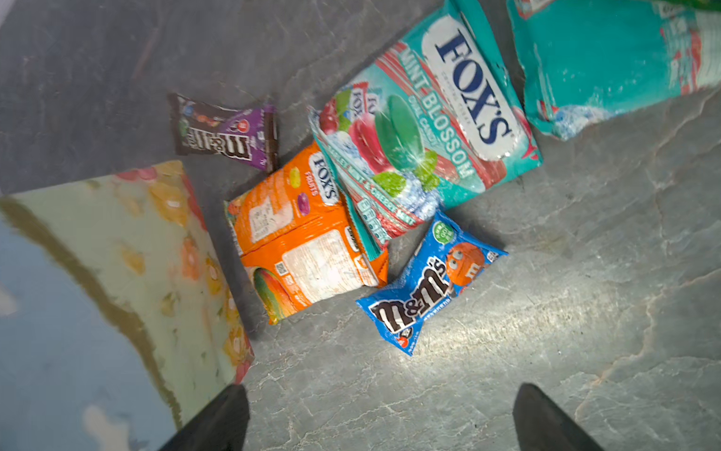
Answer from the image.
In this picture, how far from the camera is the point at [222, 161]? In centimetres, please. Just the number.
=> 35.0
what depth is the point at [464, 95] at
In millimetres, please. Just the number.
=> 213
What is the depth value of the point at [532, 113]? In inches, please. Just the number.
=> 8.2
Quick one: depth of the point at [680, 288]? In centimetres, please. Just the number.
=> 20.0
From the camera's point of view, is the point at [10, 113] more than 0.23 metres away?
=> Yes
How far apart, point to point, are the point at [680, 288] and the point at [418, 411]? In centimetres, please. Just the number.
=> 22.7
